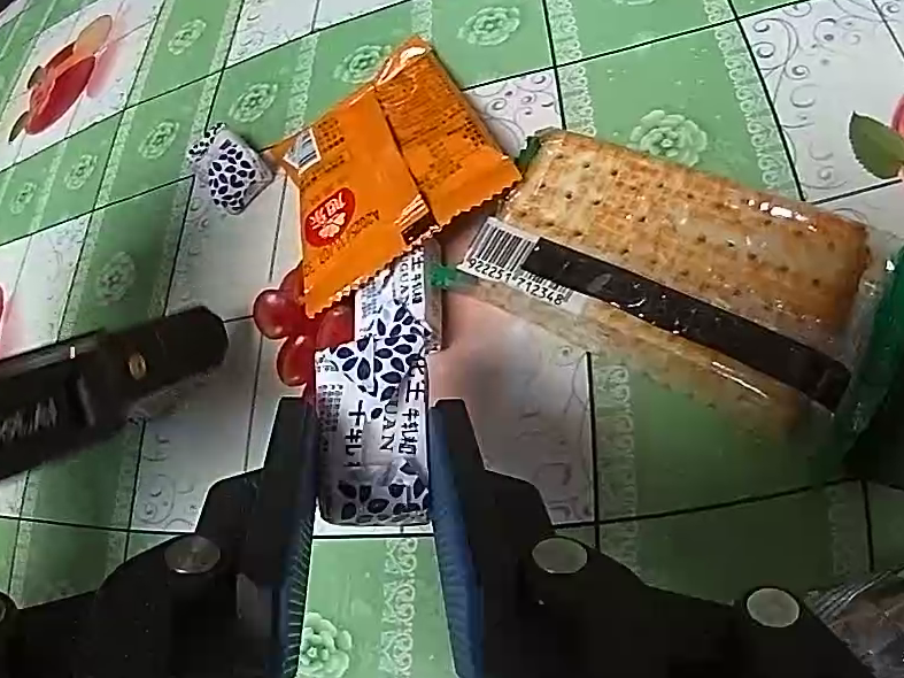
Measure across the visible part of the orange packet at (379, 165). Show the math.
Actual size ≈ 6.0 cm
Edges: (300, 219), (470, 105)
Size in pixels = √((470 - 300)² + (219 - 105)²) = 205 px
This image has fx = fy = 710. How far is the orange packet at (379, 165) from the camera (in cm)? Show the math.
Distance from the camera = focal length · actual size / size in pixels = 710 · 6.0 / 205 = 20.8 cm
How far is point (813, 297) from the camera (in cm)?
12.4
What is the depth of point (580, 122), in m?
0.198
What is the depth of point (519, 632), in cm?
7.1
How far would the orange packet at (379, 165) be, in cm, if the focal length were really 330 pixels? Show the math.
Distance from the camera = focal length · actual size / size in pixels = 330 · 6.0 / 205 = 9.7 cm
